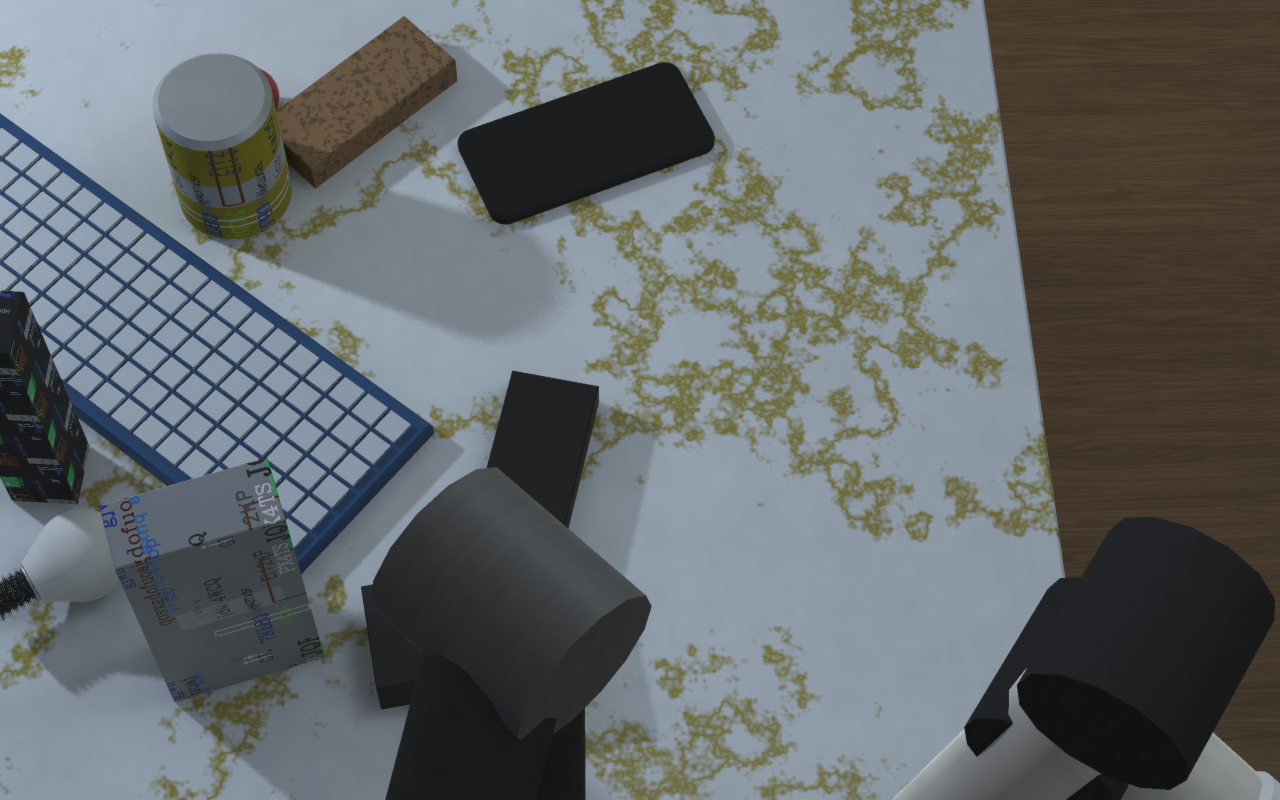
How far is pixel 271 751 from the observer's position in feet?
4.510

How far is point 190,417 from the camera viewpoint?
1.461 meters

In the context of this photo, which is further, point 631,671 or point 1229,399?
point 1229,399

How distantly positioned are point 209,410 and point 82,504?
0.096 m

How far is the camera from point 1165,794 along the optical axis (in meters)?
0.859

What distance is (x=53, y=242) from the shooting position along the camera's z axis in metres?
1.522

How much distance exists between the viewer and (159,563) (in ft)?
4.049

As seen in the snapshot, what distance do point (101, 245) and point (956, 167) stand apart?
1.848 ft

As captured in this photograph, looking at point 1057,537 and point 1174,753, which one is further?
point 1057,537

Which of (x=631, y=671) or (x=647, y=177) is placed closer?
(x=631, y=671)

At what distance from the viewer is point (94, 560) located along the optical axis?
1.380 metres

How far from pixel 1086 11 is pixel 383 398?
1.204 m

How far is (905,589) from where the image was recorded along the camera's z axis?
1427 mm

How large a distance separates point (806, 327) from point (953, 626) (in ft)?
0.731

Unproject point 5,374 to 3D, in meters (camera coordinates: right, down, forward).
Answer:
(-0.351, -0.014, 1.308)

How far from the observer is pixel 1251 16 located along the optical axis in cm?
242.4

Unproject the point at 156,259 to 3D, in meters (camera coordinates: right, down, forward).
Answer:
(-0.311, -0.090, 1.520)
